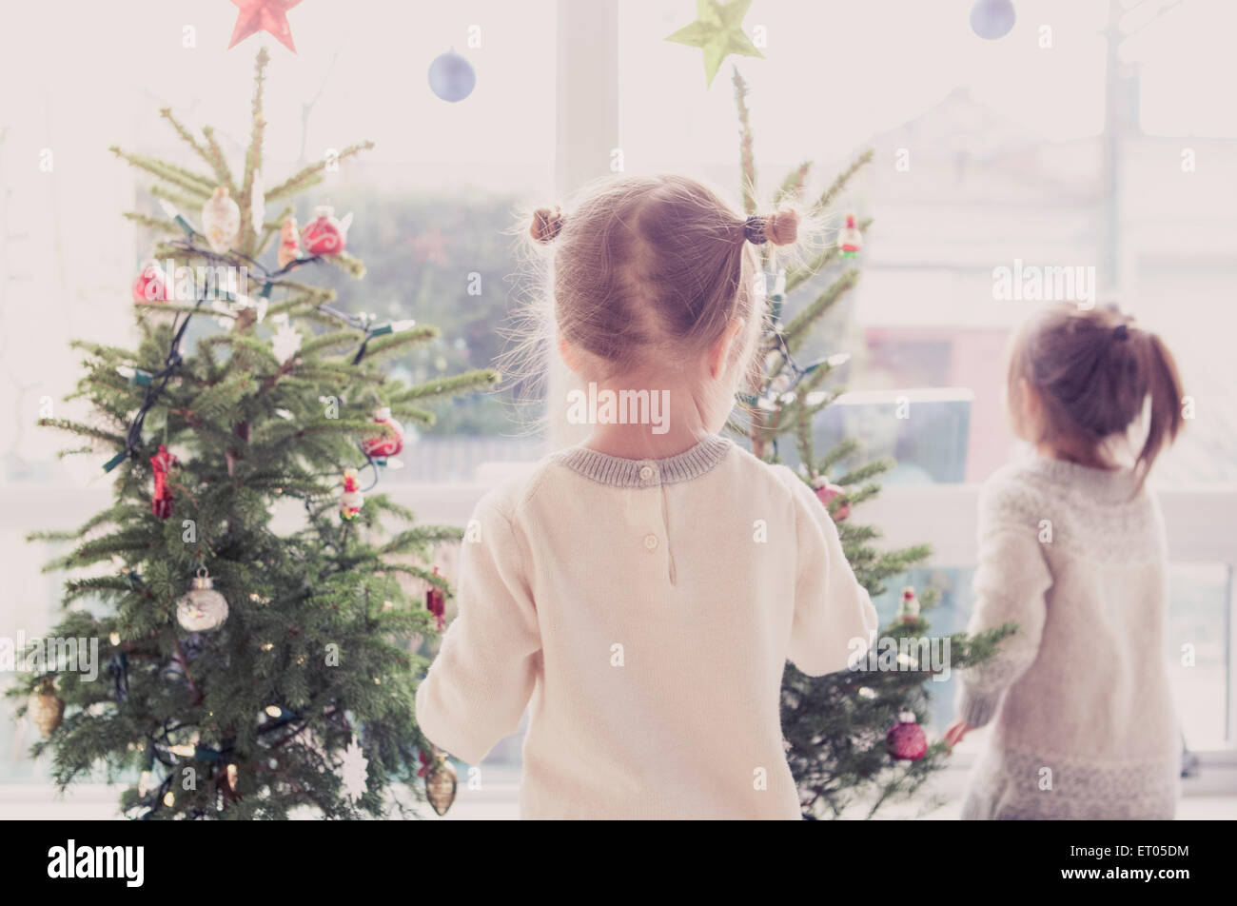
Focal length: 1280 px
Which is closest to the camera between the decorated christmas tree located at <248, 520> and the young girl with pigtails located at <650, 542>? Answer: The young girl with pigtails.
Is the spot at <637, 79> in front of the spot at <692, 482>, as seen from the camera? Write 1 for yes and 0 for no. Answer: 0
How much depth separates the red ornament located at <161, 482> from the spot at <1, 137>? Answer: 39.1 centimetres.
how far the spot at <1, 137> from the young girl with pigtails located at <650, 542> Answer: 101.1 centimetres.
